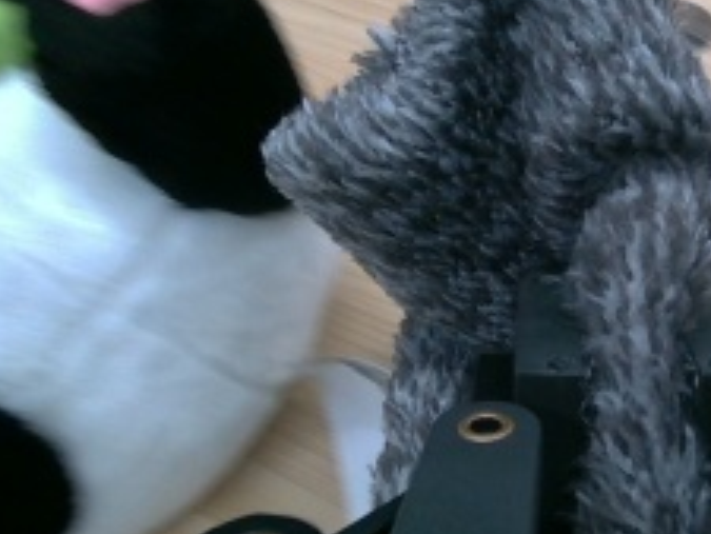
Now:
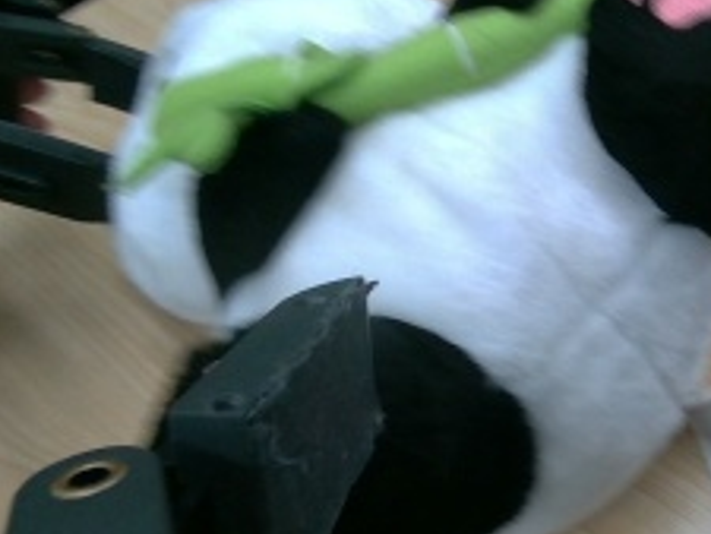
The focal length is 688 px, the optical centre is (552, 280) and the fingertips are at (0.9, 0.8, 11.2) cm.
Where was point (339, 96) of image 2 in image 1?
out of view
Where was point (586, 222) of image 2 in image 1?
[74, 220]
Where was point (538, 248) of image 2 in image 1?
[10, 254]
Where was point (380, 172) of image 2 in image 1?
out of view
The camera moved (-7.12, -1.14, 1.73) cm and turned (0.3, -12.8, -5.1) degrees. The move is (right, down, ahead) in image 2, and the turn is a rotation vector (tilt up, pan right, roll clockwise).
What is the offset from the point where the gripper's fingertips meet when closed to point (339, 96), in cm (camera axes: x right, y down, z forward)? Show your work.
In image 1: out of view, so can't triangulate
Depth ~ 15.5 cm
Right of the camera = (x - centre x) * depth / focal length = (339 - 552) * 15.5 / 688 = -4.8 cm
Down from the camera = (y - centre y) * depth / focal length = (96 - 280) * 15.5 / 688 = -4.1 cm
Offset = (right, down, depth) - fingertips = (-4.8, -4.1, 15.5) - (0.9, 0.8, 11.2) = (-5.7, -4.9, 4.3) cm
Would closing now pinch that exact spot? no
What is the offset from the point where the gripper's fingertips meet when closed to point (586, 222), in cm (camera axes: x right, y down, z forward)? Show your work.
In image 1: (74, 220)
Lens distortion: small
Corrected for the turn = (74, 220) rotated by (-0.3, 12.8, 5.1) degrees = (280, 199)
Shift in x = 280 - 586 = -306 px
Pixels from centre = 280 - 552 = -272 px
Depth = (focal length * move right - pixels from centre * move ahead) / shift = (688 * (-7.12) - (-272) * 1.73) / (-306) = (-4898.56 - (-470.56)) / (-306) = -4428 / (-306) = 14.5 cm
Right of the camera = (x - centre x) * depth / focal length = (586 - 552) * 14.5 / 688 = 0.7 cm
Down from the camera = (y - centre y) * depth / focal length = (222 - 280) * 14.5 / 688 = -1.2 cm
Offset = (right, down, depth) - fingertips = (0.7, -1.2, 14.5) - (0.9, 0.8, 11.2) = (-0.2, -2.0, 3.3) cm
Would closing now pinch that exact spot? no
